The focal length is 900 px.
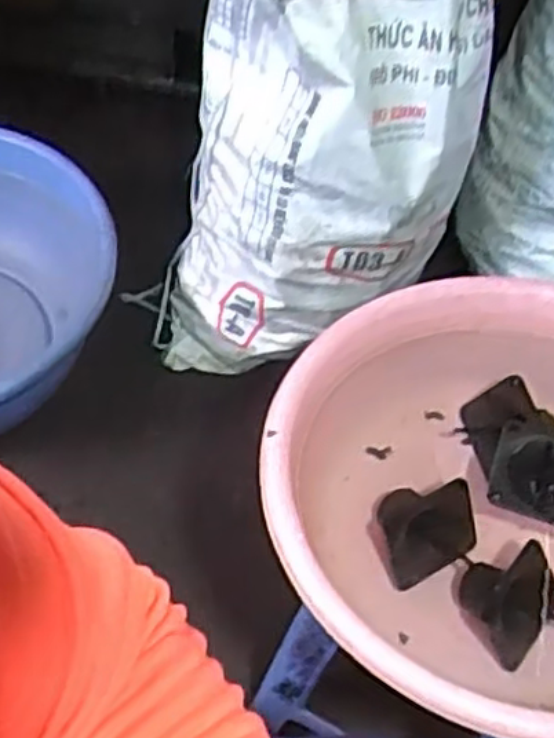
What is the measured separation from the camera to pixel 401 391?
0.909 m

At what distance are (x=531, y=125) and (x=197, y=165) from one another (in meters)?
0.518

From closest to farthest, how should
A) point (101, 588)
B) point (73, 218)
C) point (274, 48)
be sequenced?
point (101, 588), point (274, 48), point (73, 218)

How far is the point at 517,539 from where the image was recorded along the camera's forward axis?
0.841m

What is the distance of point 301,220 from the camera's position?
133.7 cm

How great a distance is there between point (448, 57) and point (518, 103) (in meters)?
0.298

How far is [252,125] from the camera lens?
133.5 cm

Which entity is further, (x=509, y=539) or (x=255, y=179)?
(x=255, y=179)

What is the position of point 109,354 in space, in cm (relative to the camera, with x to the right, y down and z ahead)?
(-30.6, -2.6, 163.8)

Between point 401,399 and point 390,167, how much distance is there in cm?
48.5

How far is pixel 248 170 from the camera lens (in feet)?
4.391

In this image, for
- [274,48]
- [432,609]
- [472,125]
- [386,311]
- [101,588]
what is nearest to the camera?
[101,588]

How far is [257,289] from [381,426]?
584 mm

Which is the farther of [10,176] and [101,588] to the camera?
[10,176]

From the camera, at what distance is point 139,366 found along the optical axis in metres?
1.608

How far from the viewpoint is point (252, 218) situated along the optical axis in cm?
136.7

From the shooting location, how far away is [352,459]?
34.62 inches

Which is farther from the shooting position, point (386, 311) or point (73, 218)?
point (73, 218)

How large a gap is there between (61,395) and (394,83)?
806mm

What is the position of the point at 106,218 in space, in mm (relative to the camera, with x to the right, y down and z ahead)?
(-298, -260, 1583)

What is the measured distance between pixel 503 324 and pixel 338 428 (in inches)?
7.46

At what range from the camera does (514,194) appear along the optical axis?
156.6 centimetres

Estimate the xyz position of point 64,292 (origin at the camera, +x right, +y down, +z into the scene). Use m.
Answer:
(-0.377, -0.135, 1.587)
